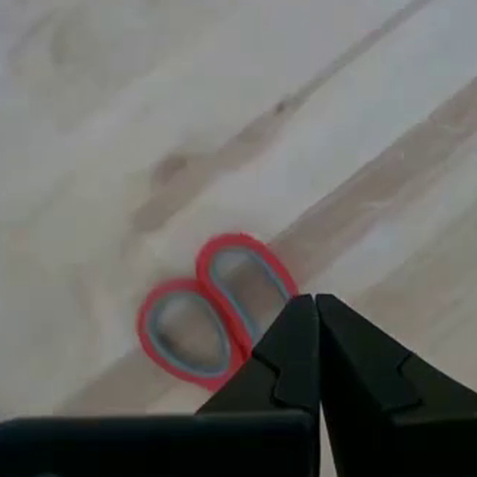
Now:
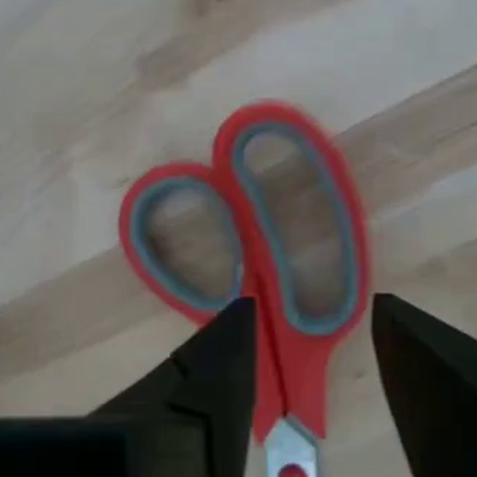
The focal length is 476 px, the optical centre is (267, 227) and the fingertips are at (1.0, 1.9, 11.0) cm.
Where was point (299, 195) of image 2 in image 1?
[254, 284]
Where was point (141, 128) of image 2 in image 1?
[139, 260]
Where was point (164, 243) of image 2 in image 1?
[171, 338]
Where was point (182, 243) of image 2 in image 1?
[182, 334]
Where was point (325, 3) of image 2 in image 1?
[245, 161]
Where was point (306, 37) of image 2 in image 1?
[238, 183]
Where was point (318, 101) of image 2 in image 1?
[253, 222]
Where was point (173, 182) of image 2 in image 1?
[169, 293]
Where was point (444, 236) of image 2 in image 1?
[351, 287]
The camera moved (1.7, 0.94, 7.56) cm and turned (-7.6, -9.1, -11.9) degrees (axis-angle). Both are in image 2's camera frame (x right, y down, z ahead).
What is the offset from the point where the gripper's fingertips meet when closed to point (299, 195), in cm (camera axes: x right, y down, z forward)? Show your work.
Match in image 1: (254, 284)
Lens distortion: small
Without the rotation = (254, 284) rotated by (7.6, 9.1, 11.9) degrees = (324, 225)
Disparity in y = 225 − 195 = 30 px
Pixels from centre = 225 − 227 = -2 px
Depth = (focal length × move down − pixels from centre × move ahead) / disparity = (476 × 0.94 − (-2) × 7.56) / 30 = (447.44 − (-15.12)) / 30 = 462.56 / 30 = 15.4 cm
Right of the camera = (x − centre x) × depth / focal length = (299 − 267) × 15.4 / 476 = 1.0 cm
Down from the camera = (y − centre y) × depth / focal length = (195 − 227) × 15.4 / 476 = -1.0 cm
From the fingertips = (right, down, depth) − fingertips = (1.0, -1.0, 15.4) − (1.0, 1.9, 11.0) = (0.0, -2.9, 4.4) cm
Between the fingers? no
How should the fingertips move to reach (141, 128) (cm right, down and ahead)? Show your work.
Match in image 1: (139, 260)
Lens distortion: small
Without the rotation = (139, 260) rotated by (7.6, 9.1, 11.9) degrees = (219, 178)
Disparity in x = 219 − 141 = 78 px
Pixels from centre = 219 − 267 = -48 px
Depth = (focal length × move right − pixels from centre × move ahead) / disparity = (476 × 1.7 − (-48) × 7.56) / 78 = (809.2 − (-362.88)) / 78 = 1172.08 / 78 = 15.0 cm
Right of the camera = (x − centre x) × depth / focal length = (141 − 267) × 15.0 / 476 = -4.0 cm
Down from the camera = (y − centre y) × depth / focal length = (128 − 227) × 15.0 / 476 = -3.1 cm
From the fingertips = (right, down, depth) − fingertips = (-4.0, -3.1, 15.0) − (1.0, 1.9, 11.0) = (-5.0, -5.0, 4.0) cm
Between the fingers? no
